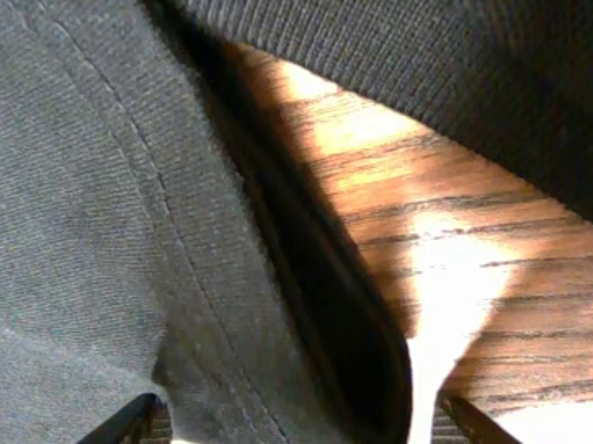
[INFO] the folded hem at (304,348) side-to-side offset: 1 millimeter right
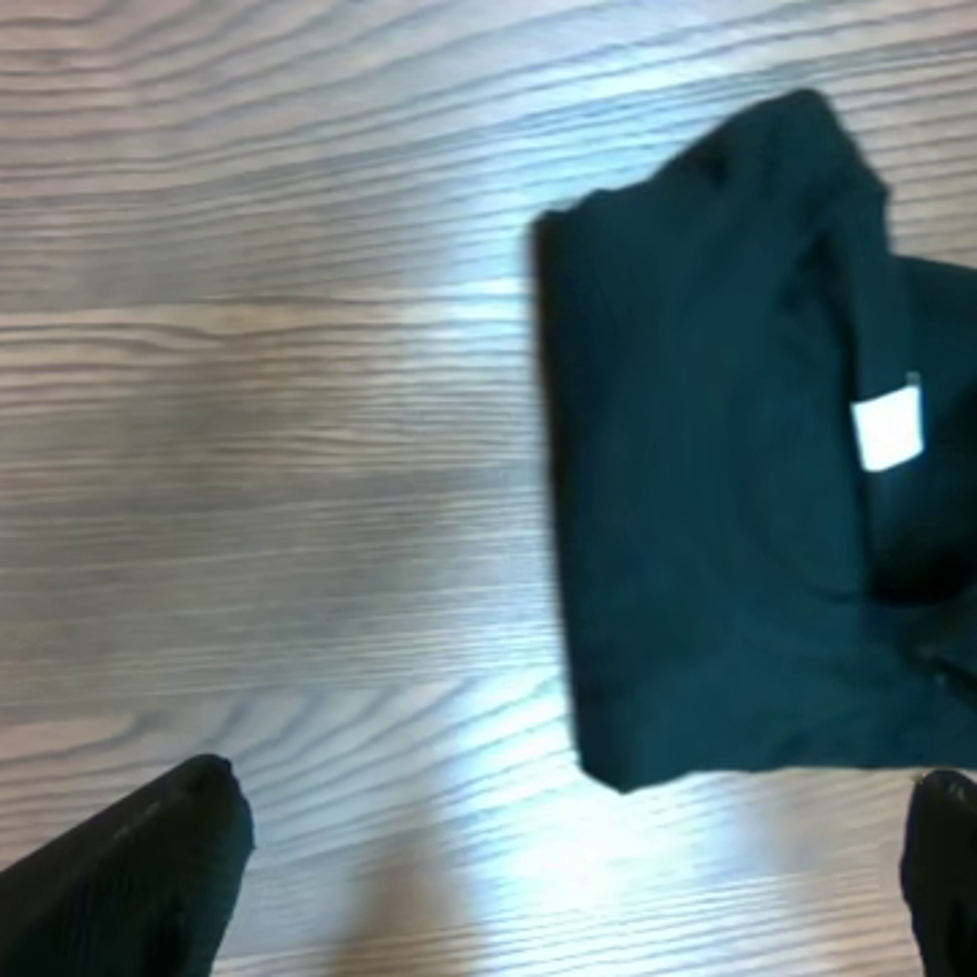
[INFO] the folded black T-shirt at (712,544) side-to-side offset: 56 millimeters right
